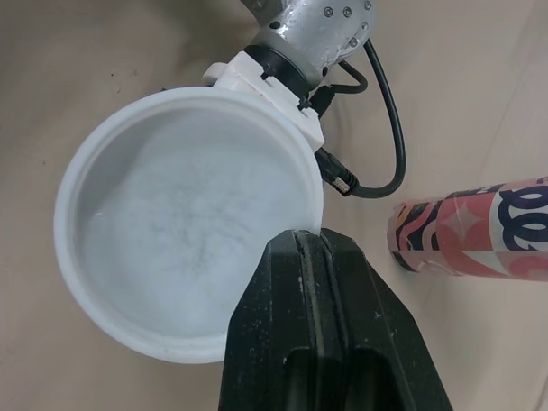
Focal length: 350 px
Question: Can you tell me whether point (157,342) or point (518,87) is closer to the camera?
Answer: Point (157,342)

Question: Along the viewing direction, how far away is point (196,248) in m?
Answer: About 0.112 m

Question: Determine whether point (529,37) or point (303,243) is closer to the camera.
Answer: Point (303,243)

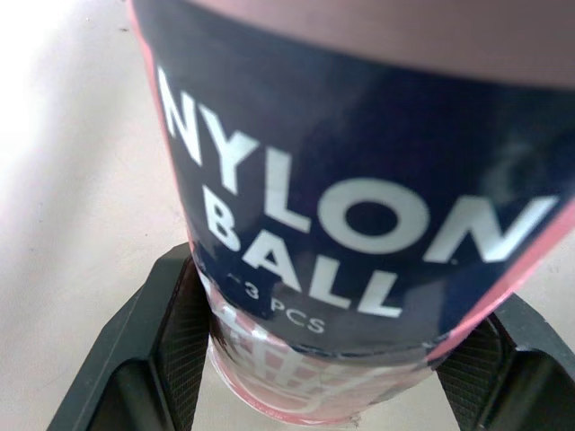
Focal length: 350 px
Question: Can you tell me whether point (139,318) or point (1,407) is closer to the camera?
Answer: Point (139,318)

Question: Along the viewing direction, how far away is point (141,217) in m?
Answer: About 0.127 m

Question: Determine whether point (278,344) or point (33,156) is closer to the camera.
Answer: Point (278,344)

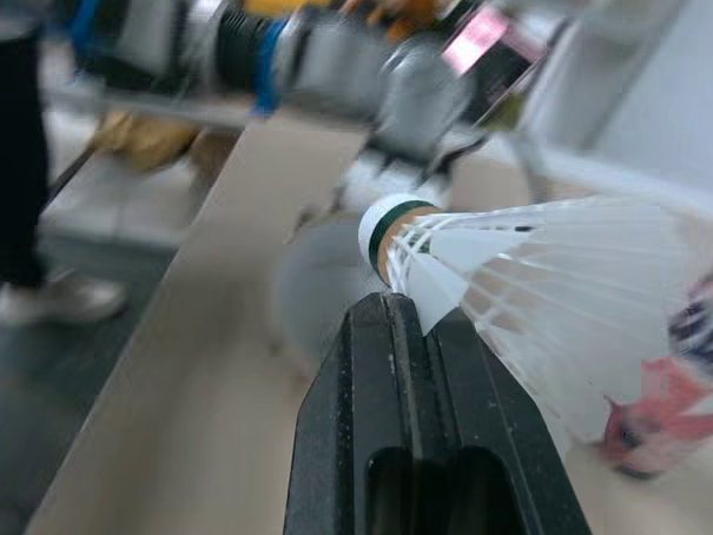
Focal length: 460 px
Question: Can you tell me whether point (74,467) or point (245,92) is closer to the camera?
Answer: Point (74,467)

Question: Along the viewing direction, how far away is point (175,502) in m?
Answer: About 0.225 m

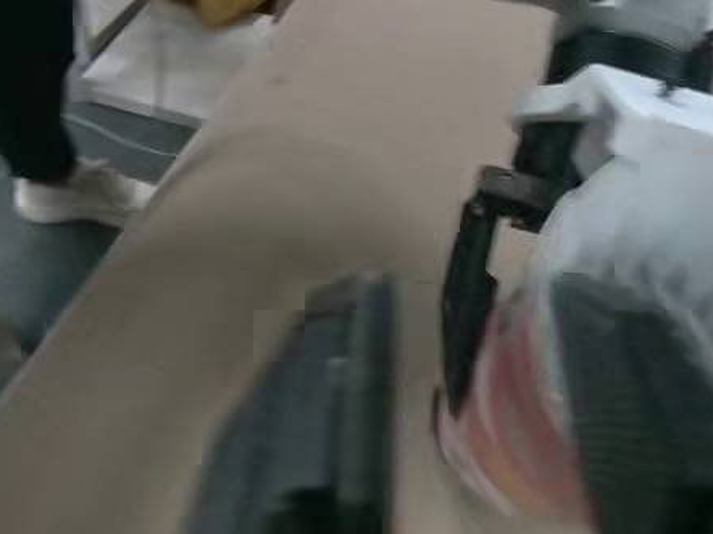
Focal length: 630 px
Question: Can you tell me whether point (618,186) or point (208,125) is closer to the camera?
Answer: Point (618,186)

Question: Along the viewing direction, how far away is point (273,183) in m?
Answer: About 0.318 m

